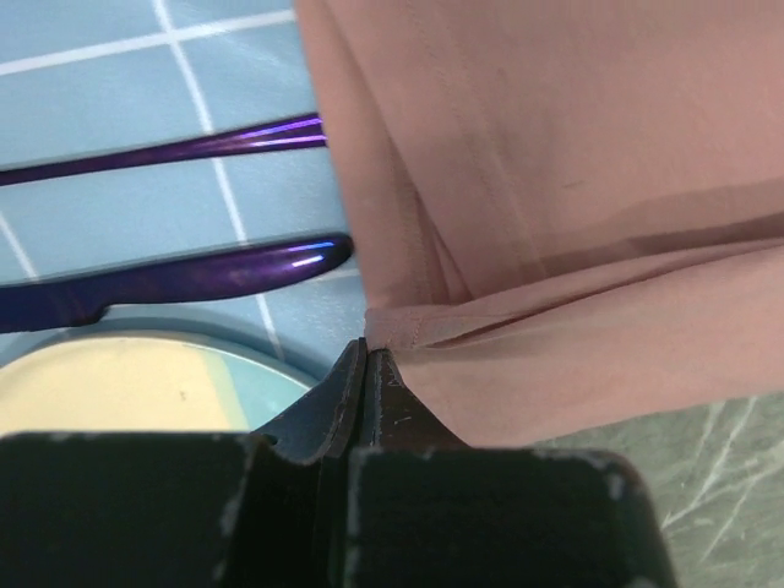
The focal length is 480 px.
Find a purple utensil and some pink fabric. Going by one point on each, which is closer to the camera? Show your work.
Purple utensil: pixel (77, 300), depth: about 17.7 cm
Pink fabric: pixel (559, 165), depth: about 14.9 cm
Depths: 14.9 < 17.7
Answer: pink fabric
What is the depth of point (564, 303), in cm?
15.9
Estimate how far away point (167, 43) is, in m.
0.138
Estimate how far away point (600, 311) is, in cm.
15.9
